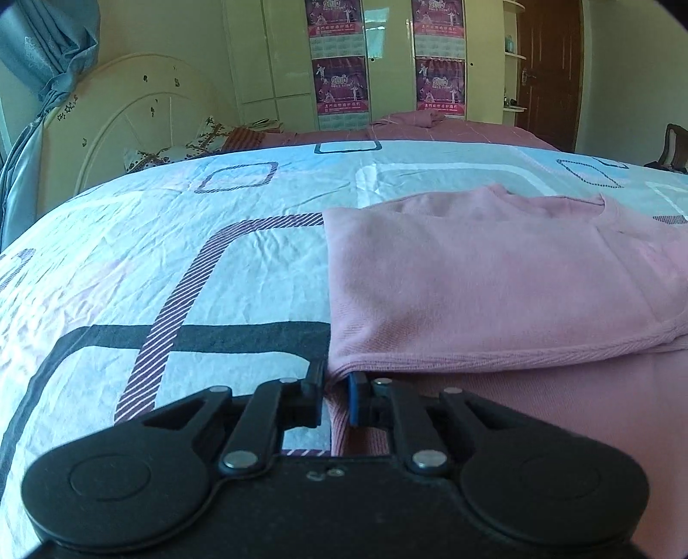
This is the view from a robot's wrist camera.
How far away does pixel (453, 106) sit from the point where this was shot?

202.8 cm.

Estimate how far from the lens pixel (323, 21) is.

165.1 cm.

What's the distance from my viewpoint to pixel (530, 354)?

14.0 cm.

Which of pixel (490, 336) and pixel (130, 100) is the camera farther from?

Pixel (130, 100).

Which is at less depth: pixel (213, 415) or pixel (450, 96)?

Pixel (213, 415).

